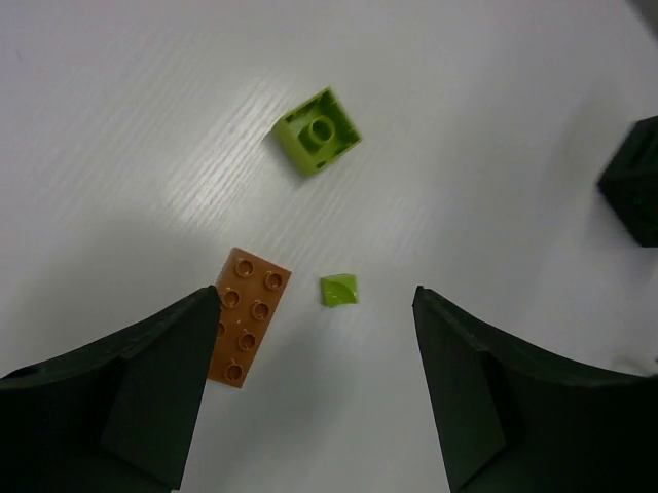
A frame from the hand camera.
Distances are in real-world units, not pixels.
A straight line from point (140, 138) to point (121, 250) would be 5.3cm long.
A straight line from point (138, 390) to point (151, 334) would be 1.4cm long.
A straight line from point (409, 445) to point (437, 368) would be 15.2cm long.
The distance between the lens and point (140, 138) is 18.8cm.
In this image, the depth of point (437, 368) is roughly 12.0cm.
